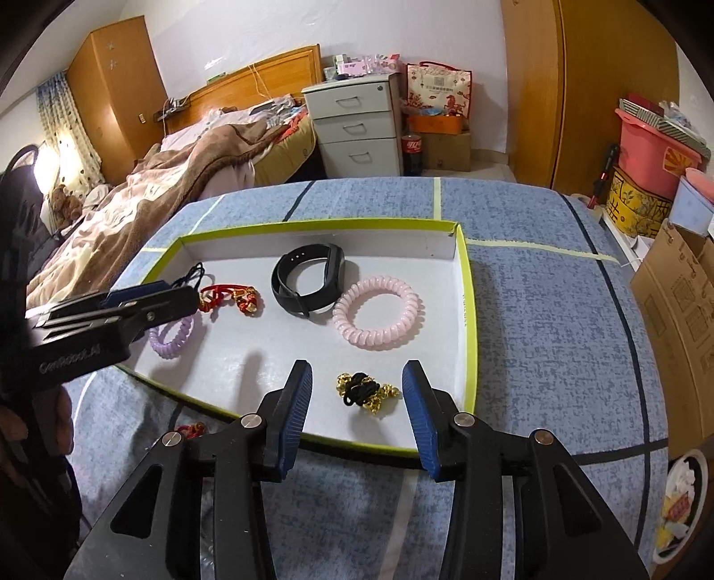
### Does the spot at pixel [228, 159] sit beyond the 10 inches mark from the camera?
yes

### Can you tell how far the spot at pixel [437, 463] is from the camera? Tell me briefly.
Its depth is about 2.5 inches.

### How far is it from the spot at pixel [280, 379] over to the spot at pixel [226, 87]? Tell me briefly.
Best guess: 80.5 inches.

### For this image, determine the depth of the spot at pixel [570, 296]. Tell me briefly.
Close to 6.1 inches.

